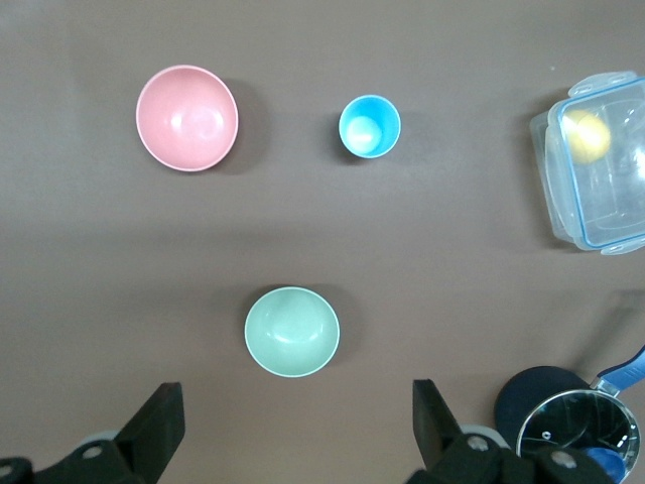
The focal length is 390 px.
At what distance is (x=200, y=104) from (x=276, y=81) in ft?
0.369

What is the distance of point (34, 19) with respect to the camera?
0.542 meters

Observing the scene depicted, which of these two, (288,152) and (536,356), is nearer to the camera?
(288,152)

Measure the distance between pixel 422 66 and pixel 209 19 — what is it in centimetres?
30.8

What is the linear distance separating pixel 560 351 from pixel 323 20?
2.026ft

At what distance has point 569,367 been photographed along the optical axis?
24.35 inches

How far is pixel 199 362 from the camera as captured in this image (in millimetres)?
616

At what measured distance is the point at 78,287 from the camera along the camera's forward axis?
23.53 inches

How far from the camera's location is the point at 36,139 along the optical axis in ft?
1.856

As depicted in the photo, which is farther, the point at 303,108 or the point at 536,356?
the point at 536,356

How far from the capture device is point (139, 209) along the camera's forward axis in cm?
58.1

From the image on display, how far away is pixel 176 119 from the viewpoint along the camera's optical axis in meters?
0.543

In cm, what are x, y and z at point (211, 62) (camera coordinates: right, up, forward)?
(-16.2, 25.8, 55.0)

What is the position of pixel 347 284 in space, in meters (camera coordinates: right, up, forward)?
(0.034, -0.063, 0.598)

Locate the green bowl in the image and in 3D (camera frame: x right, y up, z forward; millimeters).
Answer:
(293, 331), at (-48, -135, 600)

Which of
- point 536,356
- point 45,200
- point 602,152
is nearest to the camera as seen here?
point 602,152

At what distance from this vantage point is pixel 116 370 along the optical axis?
0.617 meters

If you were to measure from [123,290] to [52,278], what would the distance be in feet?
0.362
